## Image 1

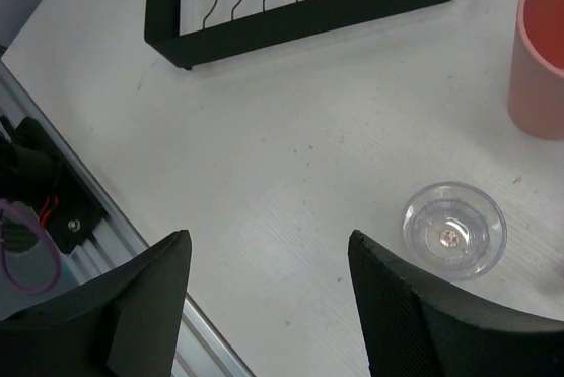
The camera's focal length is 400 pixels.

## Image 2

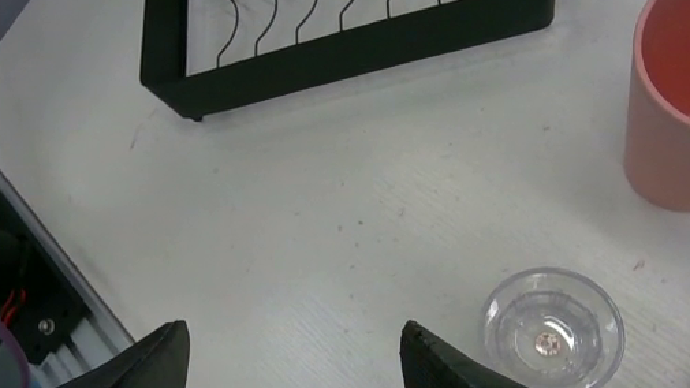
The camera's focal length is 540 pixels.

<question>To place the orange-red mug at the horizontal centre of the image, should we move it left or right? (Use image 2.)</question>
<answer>left</answer>
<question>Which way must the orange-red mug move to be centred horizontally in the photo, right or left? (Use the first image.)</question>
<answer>left</answer>
